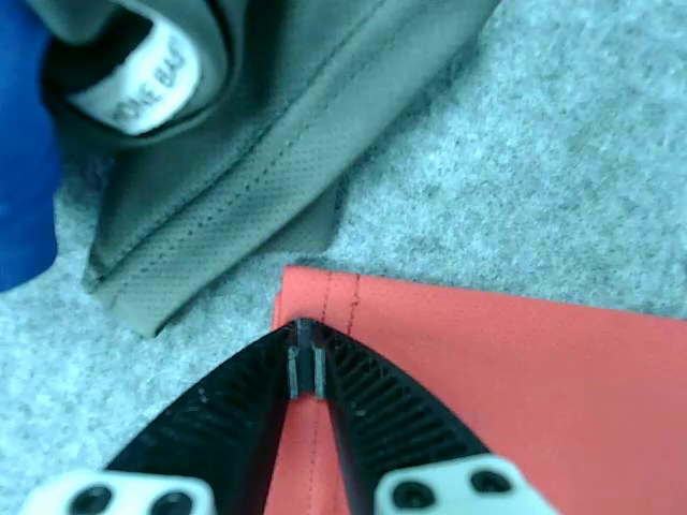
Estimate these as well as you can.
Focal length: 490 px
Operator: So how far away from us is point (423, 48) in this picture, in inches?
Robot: 3.7 in
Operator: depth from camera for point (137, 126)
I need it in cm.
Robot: 8.2 cm
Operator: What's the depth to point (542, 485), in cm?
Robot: 12.9 cm
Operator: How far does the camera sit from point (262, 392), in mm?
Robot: 100 mm
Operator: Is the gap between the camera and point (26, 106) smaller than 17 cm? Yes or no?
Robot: yes
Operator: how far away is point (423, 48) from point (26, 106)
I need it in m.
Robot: 0.068 m
